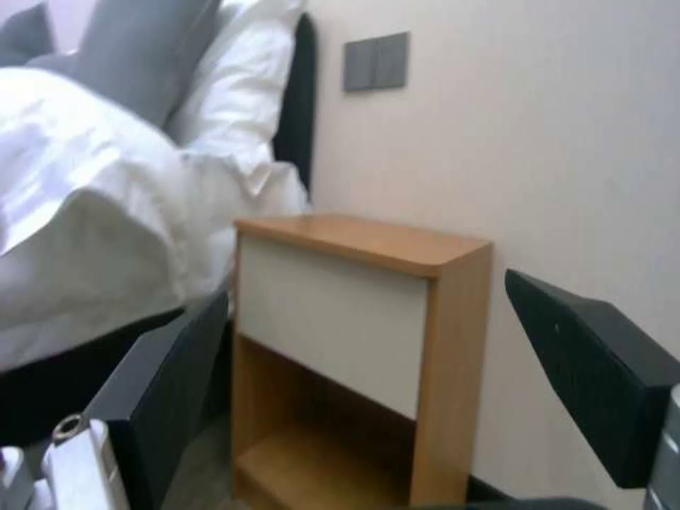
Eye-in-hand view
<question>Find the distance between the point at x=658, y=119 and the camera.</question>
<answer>0.542 meters.</answer>
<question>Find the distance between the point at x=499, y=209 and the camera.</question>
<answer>0.689 meters.</answer>
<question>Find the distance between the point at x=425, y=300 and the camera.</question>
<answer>0.442 meters.</answer>
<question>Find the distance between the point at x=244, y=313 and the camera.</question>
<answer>0.650 meters.</answer>
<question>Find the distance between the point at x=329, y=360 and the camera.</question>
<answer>0.540 meters.</answer>
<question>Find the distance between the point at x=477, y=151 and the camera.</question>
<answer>0.705 meters.</answer>
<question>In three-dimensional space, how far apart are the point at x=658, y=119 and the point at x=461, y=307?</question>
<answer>0.390 meters.</answer>
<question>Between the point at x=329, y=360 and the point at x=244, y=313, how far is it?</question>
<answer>0.203 meters.</answer>
